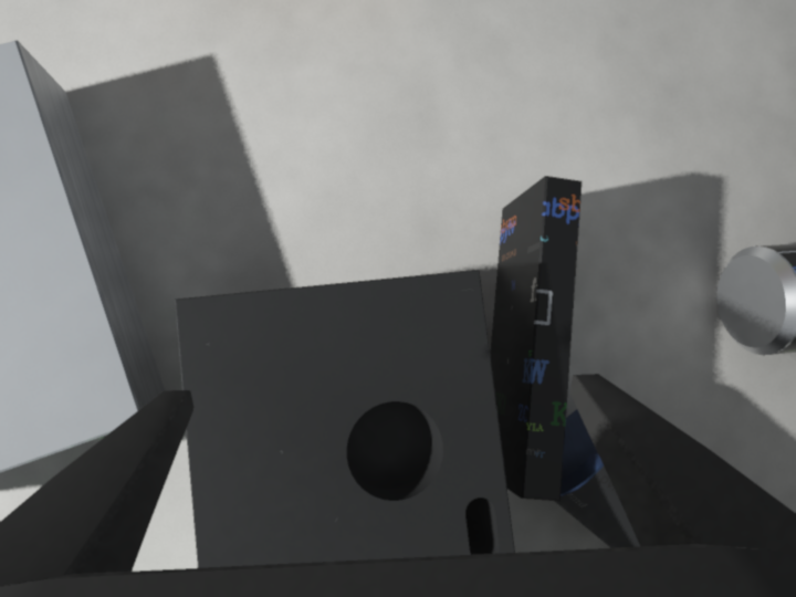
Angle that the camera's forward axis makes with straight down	10°
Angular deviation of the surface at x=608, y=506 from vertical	54°
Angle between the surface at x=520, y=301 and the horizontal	90°
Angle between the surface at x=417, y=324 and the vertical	90°
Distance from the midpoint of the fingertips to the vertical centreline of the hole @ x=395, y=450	3 centimetres
